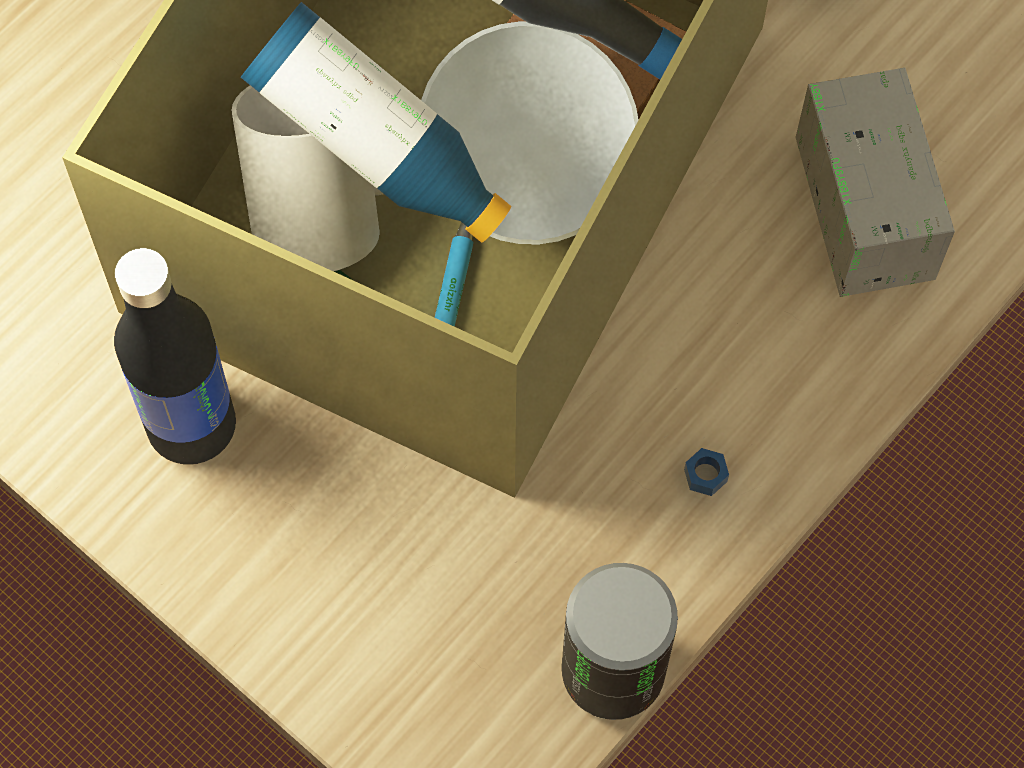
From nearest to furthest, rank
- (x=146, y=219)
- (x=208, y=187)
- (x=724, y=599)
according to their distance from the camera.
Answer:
(x=146, y=219) → (x=724, y=599) → (x=208, y=187)

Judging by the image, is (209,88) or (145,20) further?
(145,20)

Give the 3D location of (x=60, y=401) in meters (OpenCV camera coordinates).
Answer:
(-0.301, 0.012, 1.559)

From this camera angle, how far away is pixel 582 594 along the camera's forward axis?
138.0 centimetres

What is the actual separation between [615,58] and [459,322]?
0.217 metres

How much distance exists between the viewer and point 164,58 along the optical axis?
4.757ft

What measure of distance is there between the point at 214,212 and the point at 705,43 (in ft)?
1.213

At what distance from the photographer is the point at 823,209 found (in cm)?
159.1

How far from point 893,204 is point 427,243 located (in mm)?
317

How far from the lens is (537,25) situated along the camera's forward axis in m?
1.547

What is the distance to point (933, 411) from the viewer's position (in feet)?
8.135

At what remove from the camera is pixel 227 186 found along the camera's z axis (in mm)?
1619

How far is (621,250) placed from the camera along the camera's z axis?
59.33 inches

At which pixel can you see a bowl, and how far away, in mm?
(536,122), 1584 mm

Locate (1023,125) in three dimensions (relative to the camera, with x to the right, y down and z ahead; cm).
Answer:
(36.0, -18.2, 164.3)

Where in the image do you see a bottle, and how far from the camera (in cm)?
[171, 363], 140.3 cm

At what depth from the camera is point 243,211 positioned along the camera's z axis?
5.285 ft

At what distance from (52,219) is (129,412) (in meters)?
0.157
